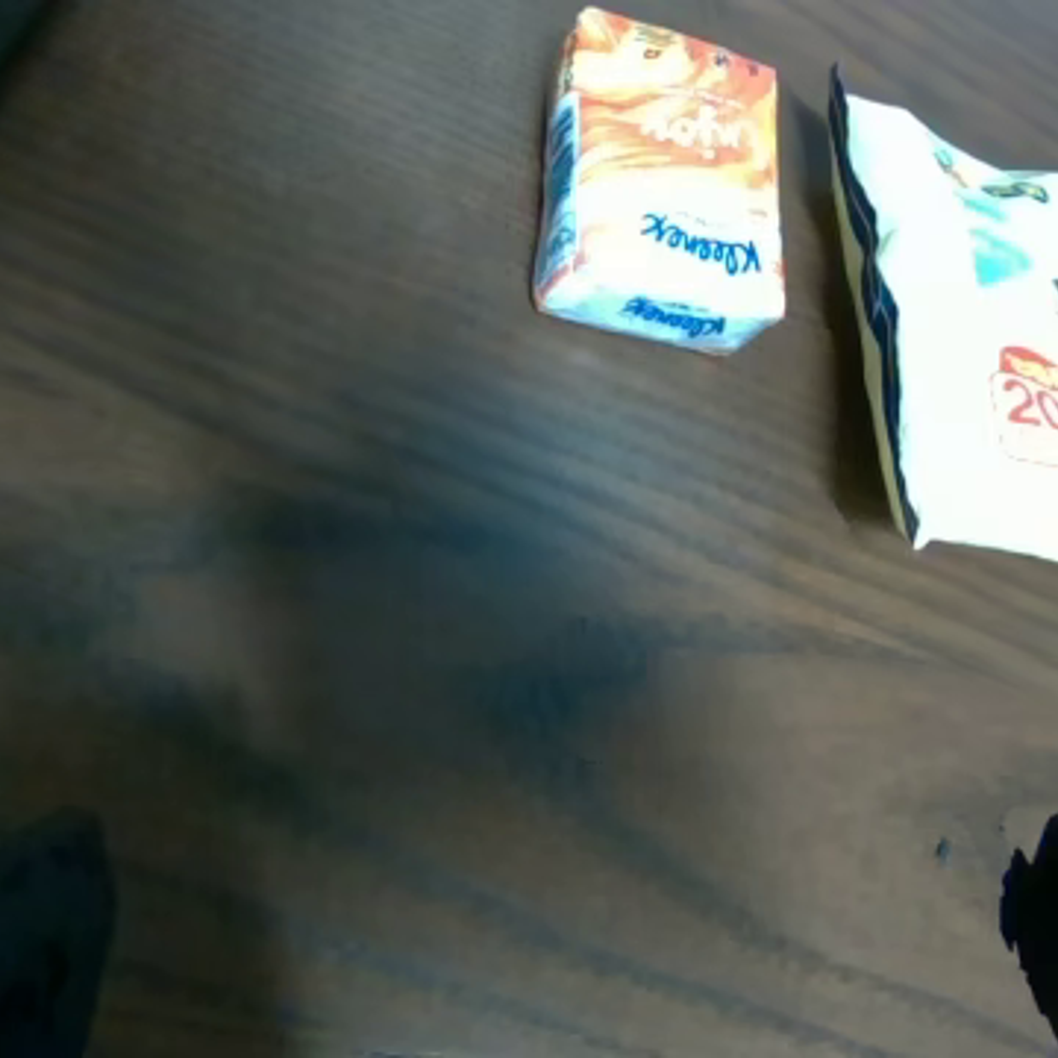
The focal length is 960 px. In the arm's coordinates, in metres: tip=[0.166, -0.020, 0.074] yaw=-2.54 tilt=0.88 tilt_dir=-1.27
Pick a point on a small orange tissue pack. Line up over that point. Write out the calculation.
Small orange tissue pack: pixel (662, 177)
Going straight down, the gripper lands at: (389, 880)
Offset right in the image ≈ 0.044 m
Offset up in the image ≈ 0.145 m
Image right, in the arm's axes = (cos(yaw), sin(yaw)) = (cos(-2.54), sin(-2.54)) = (-0.824, -0.566)
Image up, in the arm's axes = (-sin(yaw), cos(yaw)) = (0.566, -0.824)
Move = offset right × image right + offset up × image up = 0.044 × (-0.824, -0.566) + 0.145 × (0.566, -0.824) = (0.046, -0.144) m
New position = tip + move = (0.166, -0.020) + (0.046, -0.144) = (0.212, -0.164) m
Distance to move = √(0.046² + (-0.144)²) = 0.151 m
Lined up to begin with (within 0.02 m)? 0.151 ≥ 0.02, so no
